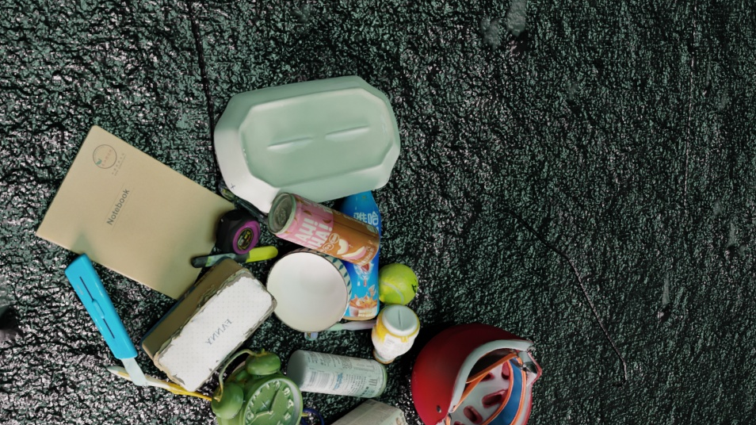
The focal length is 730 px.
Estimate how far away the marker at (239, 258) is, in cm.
96.8
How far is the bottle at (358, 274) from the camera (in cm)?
103.4
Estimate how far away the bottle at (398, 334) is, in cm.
107.9
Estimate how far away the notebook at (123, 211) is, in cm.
90.1
